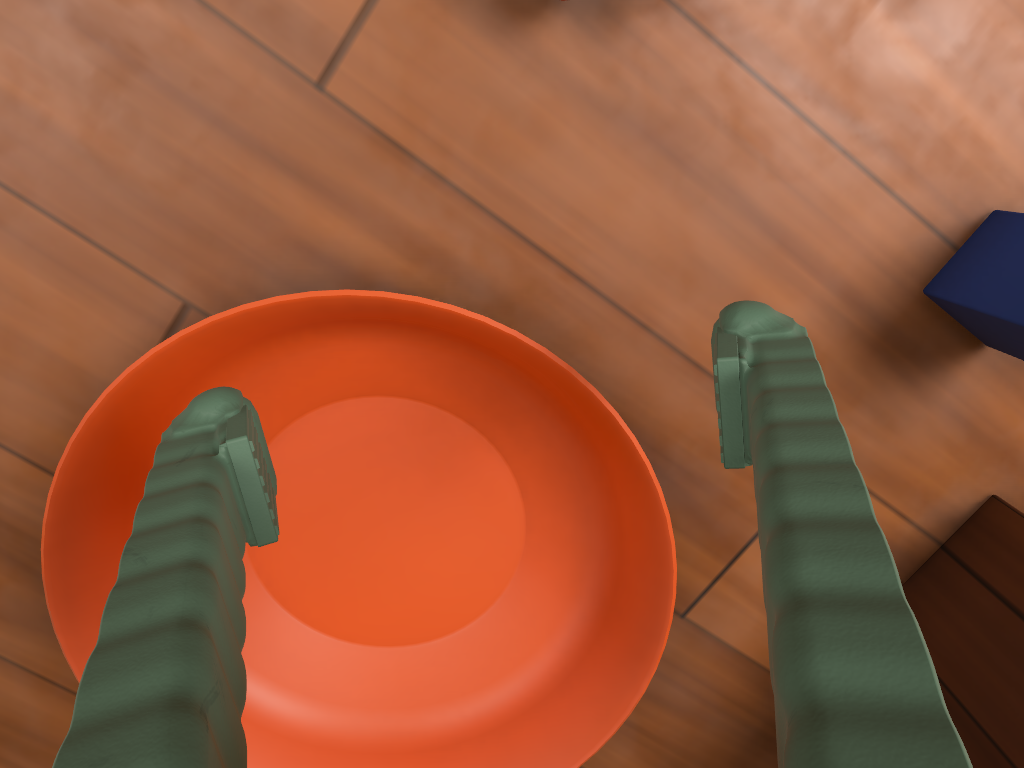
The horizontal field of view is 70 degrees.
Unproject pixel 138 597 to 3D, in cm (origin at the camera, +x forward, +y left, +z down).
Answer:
(12.5, 6.4, 3.7)

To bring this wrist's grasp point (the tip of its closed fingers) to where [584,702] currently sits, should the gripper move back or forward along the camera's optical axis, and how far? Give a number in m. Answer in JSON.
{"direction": "forward", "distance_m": 0.136}

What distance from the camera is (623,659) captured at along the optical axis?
0.36 m

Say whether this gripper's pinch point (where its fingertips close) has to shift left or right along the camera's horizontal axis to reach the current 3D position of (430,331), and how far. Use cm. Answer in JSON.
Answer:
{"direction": "left", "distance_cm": 3.0}

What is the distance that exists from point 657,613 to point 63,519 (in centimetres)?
26.7

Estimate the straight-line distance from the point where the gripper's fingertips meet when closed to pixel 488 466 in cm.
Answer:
14.8

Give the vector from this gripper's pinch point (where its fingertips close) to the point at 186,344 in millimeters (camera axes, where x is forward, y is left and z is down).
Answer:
(58, 123, -22)

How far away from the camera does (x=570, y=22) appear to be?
320 millimetres

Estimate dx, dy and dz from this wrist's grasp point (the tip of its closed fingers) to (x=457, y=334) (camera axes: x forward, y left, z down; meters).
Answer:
(0.090, 0.017, -0.028)

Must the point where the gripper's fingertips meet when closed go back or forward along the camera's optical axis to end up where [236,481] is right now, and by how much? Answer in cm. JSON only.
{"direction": "back", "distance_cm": 4.0}

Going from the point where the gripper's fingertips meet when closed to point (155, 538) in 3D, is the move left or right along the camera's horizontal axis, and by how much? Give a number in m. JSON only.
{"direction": "left", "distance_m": 0.064}

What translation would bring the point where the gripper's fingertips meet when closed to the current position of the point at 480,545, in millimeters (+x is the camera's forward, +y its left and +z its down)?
(157, 10, 81)

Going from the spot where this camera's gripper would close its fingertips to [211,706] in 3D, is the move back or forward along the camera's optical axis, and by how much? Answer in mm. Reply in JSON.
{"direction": "back", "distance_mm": 127}

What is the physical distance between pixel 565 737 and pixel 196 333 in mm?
263

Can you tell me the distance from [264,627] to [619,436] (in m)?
0.23

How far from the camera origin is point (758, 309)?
21.1cm

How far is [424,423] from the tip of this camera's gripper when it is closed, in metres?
0.14

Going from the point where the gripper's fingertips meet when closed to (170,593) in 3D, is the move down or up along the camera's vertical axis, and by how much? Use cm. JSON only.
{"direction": "down", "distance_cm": 3.0}

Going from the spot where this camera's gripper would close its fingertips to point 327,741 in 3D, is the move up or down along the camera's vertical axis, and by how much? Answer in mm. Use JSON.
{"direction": "down", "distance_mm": 188}

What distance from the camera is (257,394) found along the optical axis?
1.146ft
